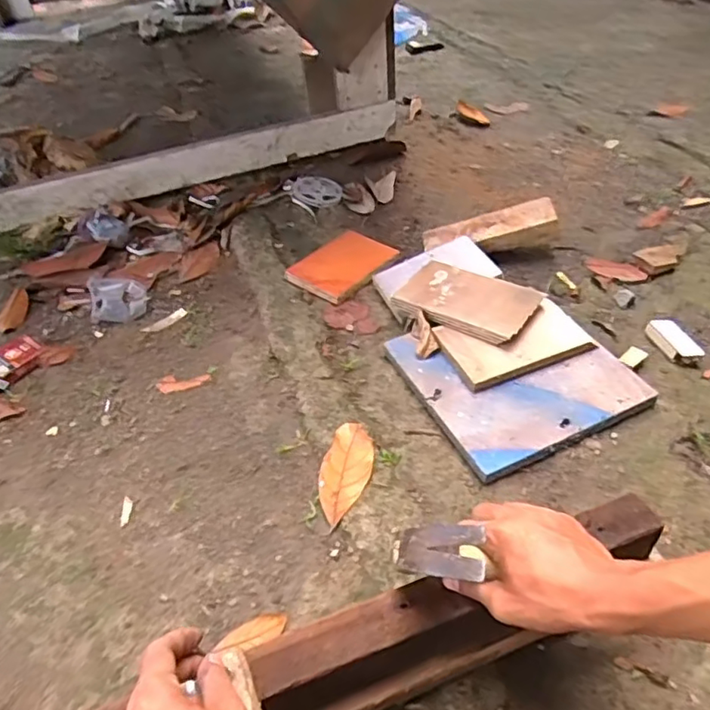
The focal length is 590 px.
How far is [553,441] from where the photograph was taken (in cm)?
67.3

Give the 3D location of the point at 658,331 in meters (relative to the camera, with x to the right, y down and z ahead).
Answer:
(0.411, -0.032, 0.794)

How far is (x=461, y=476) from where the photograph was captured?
67.5 cm

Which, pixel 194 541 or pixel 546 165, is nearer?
pixel 194 541

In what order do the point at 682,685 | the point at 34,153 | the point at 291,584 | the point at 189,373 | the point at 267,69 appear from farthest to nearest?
1. the point at 267,69
2. the point at 34,153
3. the point at 189,373
4. the point at 291,584
5. the point at 682,685

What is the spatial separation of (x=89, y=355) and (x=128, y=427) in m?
0.180

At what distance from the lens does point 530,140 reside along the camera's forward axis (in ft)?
4.252

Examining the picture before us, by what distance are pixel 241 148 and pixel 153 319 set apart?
0.433 metres

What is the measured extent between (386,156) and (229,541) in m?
0.914

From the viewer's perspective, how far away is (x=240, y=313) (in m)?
0.939

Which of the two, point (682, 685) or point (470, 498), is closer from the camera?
point (682, 685)

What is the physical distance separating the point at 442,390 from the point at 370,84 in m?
0.735

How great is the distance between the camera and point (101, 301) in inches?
37.12

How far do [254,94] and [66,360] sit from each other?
39.11 inches

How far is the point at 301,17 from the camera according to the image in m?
1.038

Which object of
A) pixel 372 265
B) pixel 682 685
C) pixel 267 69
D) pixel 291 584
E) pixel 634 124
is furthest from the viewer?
pixel 267 69

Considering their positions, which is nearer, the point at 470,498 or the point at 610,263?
the point at 470,498

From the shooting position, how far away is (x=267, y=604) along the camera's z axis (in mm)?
610

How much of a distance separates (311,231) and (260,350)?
32.9cm

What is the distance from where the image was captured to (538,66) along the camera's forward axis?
156.0 cm

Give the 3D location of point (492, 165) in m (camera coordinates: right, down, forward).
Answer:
(0.289, -0.399, 1.238)

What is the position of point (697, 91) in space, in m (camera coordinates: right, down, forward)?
(0.803, -0.617, 1.376)

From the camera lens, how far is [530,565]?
1.371 feet
